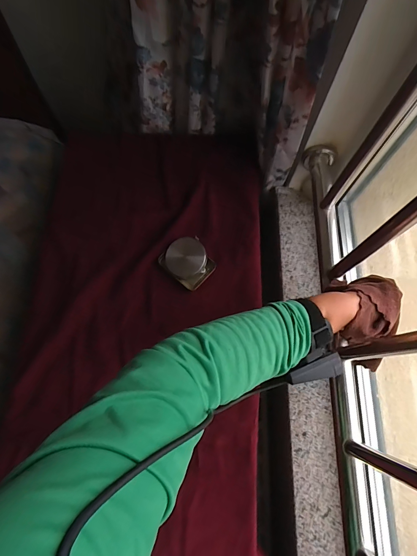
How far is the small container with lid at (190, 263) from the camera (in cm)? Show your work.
Edges: (170, 243), (206, 279)
Physical size ~ 9.7 cm
Size in pixels = sqrt((206 - 170)**2 + (279 - 243)**2) = 51 px
Focal length ~ 320 px
Depth = focal length * physical size / size in pixels = 320 * 9.7 / 51 = 60.9 cm
